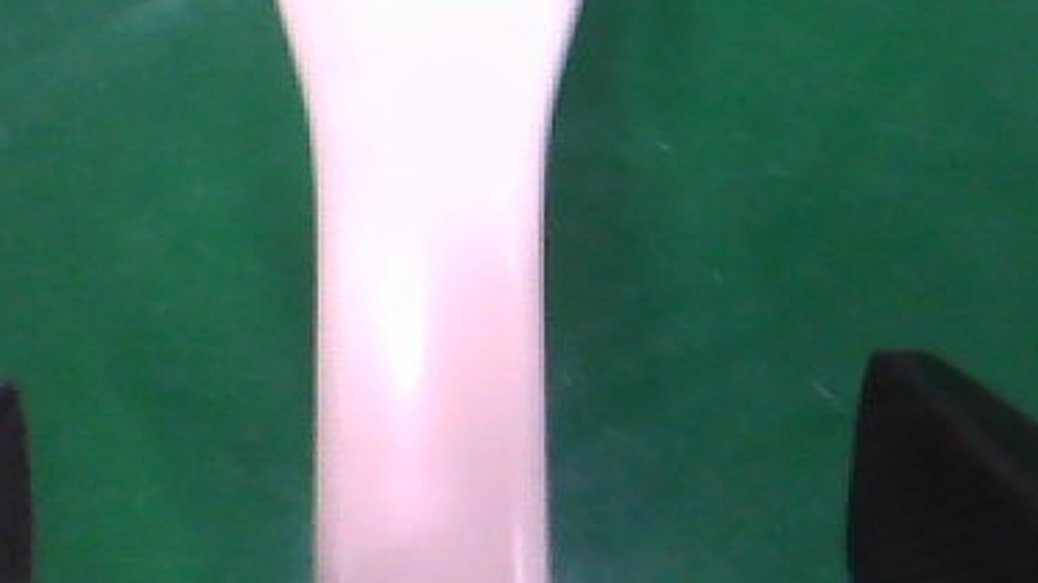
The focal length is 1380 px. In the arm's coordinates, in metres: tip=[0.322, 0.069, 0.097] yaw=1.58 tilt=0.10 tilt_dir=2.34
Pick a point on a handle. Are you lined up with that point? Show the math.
Handle: at (428, 57)
Where the gripper would land: (414, 342)
Error right in the picture ≈ 0.001 m
Error up in the picture ≈ 0.029 m
Picture right, in the arm's axes = (cos(yaw), sin(yaw)) = (cos(1.58), sin(1.58)) = (-0.009, 1.000)
Picture up, in the arm's axes = (-sin(yaw), cos(yaw)) = (-1.000, -0.009)
Move = error right · picture right + error up · picture up = 0.001 · (-0.009, 1.000) + 0.029 · (-1.000, -0.009) = (-0.029, 0.001) m
Target = tip + move = (0.322, 0.069) + (-0.029, 0.001) = (0.293, 0.070) m
Length of the move = √((-0.029)² + 0.001²) = 0.029 m
Lined up (within 0.02 m)? 0.029 ≥ 0.02, so no
